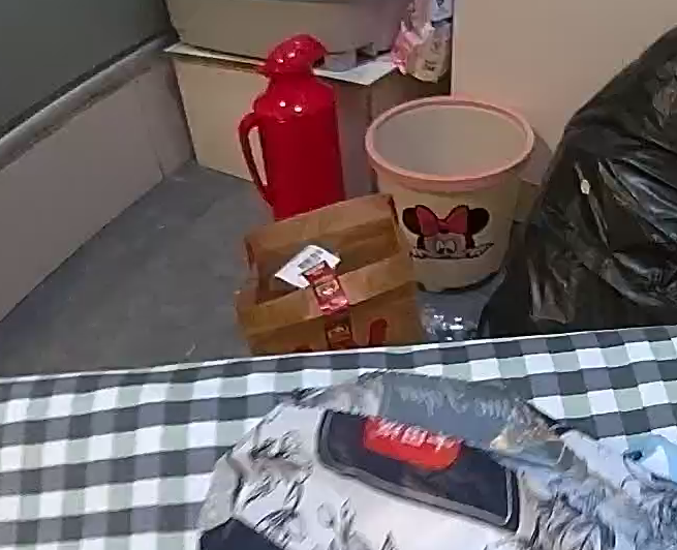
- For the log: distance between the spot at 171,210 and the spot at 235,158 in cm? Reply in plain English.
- About 16.0 centimeters.
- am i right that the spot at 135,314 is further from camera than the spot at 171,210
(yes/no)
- no
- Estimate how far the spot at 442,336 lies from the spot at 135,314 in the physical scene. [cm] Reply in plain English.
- Around 51.8 centimeters.
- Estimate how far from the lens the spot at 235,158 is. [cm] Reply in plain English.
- Maybe 125.4 centimeters.
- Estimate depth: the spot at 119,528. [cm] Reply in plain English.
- Close to 19.4 centimeters.
